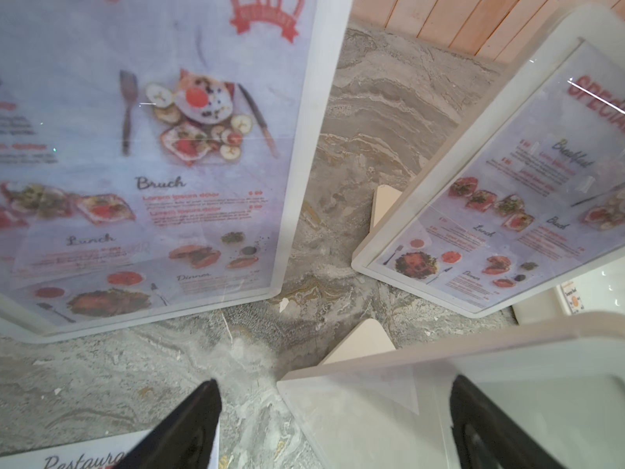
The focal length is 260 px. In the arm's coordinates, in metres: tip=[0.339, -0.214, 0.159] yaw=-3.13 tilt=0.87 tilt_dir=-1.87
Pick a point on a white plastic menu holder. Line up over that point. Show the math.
White plastic menu holder: at (574, 171)
Spot straight below the gripper: (277, 362)
Gap right in the picture ≈ 0.143 m
Gap up in the picture ≈ 0.104 m
Picture right, in the arm's axes = (cos(yaw), sin(yaw)) = (cos(-3.13), sin(-3.13)) = (-1.000, -0.012)
Picture up, in the arm's axes = (-sin(yaw), cos(yaw)) = (0.012, -1.000)
Move = gap right × picture right + gap up × picture up = 0.143 × (-1.000, -0.012) + 0.104 × (0.012, -1.000) = (-0.142, -0.106) m
Target = tip + move = (0.339, -0.214) + (-0.142, -0.106) = (0.197, -0.320) m
Length of the move = √((-0.142)² + (-0.106)²) = 0.177 m
Lined up before moving (within 0.02 m)? 0.177 ≥ 0.02, so no
